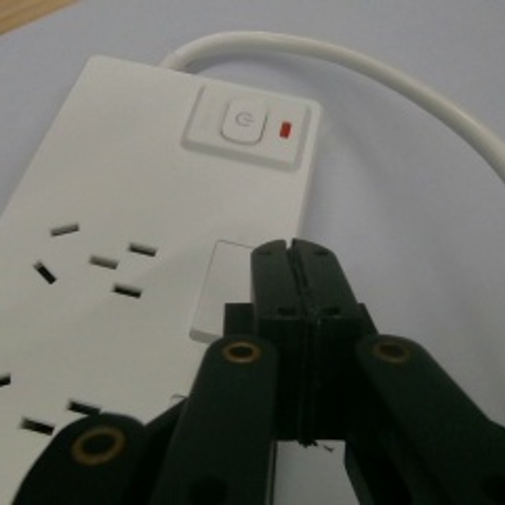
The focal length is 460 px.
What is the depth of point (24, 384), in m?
0.11
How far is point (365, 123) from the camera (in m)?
0.19
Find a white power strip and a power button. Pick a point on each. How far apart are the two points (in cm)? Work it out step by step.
White power strip: pixel (165, 179), depth ≈ 13.8 cm
Power button: pixel (247, 110), depth ≈ 14.9 cm
Gap in the image plane ≈ 3.5 cm
Depth gap = 14.9 - 13.8 = 1.1 cm
Straight-line distance = √(gap in the image plane² + depth gap²) = √(3.5² + 1.1²) = 3.7 cm
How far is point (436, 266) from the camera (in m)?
0.16
